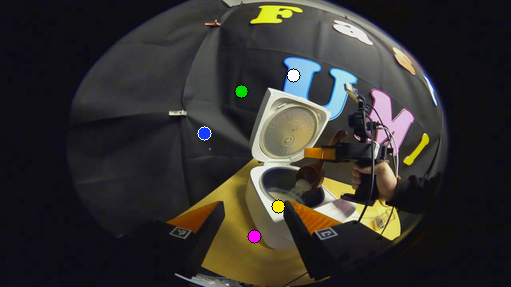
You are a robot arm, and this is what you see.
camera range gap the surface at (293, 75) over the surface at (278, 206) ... 21.0 cm
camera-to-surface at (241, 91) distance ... 60.0 cm
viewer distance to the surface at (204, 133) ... 69.0 cm
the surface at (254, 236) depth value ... 27.9 cm
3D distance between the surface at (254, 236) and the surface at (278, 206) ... 14.5 cm
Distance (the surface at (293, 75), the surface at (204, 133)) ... 57.7 cm
